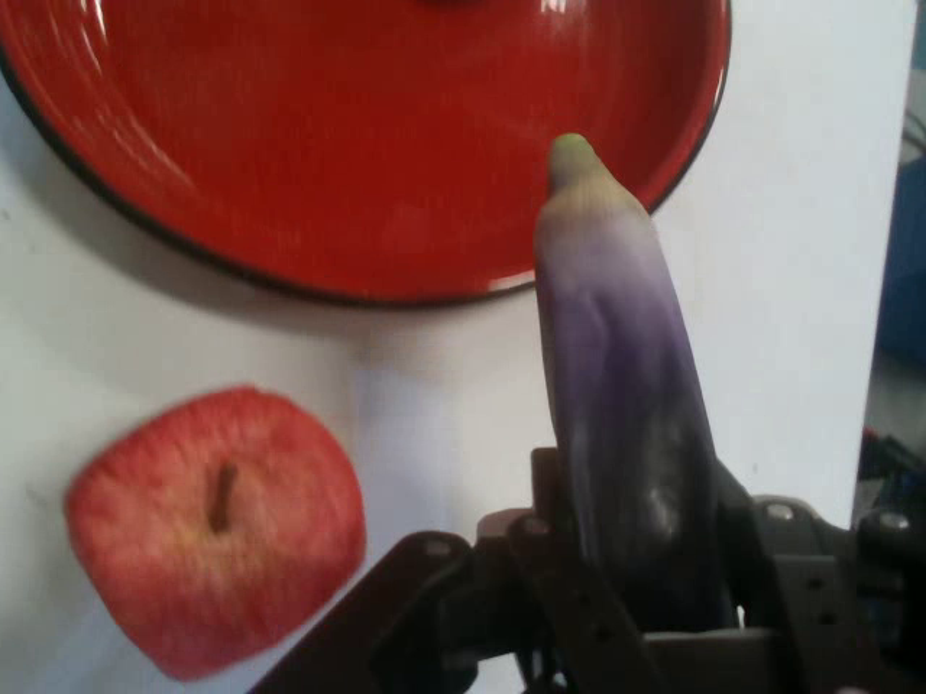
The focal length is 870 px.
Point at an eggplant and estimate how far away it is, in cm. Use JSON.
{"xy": [630, 420], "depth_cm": 14.7}
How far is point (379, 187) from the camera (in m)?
0.30
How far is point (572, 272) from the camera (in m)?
0.16
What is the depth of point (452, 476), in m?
0.29
